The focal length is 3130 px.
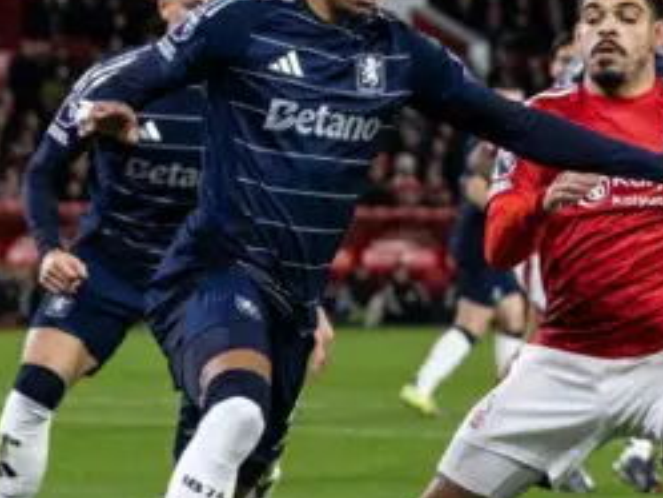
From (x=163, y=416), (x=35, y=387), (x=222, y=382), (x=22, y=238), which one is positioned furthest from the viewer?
(x=22, y=238)

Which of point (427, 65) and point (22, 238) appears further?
point (22, 238)

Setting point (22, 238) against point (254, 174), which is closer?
point (254, 174)

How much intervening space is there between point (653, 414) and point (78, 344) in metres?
2.96

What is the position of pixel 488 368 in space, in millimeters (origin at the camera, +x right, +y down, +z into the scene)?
(1570, 1198, 31232)

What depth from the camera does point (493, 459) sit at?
950 centimetres

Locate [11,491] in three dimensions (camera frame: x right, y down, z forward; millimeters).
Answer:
(-1193, 906, 11726)

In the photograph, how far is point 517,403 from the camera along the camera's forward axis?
957cm

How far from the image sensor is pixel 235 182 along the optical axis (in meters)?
8.94

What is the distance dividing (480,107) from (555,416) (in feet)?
3.57

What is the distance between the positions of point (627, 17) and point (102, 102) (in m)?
1.99

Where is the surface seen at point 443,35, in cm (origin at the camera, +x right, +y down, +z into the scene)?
(175, -334, 4905)

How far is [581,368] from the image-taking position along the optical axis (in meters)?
9.69

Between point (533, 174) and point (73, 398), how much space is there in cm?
1586

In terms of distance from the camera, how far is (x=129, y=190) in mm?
11671

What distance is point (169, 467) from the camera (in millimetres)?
18420

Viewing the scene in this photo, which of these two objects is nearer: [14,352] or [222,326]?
[222,326]

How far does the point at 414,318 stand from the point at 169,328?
33.0 metres

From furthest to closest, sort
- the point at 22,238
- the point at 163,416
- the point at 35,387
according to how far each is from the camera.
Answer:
the point at 22,238
the point at 163,416
the point at 35,387

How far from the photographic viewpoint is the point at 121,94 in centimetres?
869

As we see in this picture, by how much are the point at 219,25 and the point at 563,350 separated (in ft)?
5.44

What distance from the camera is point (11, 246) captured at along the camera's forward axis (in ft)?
137

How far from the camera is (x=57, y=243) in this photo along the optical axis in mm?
10517
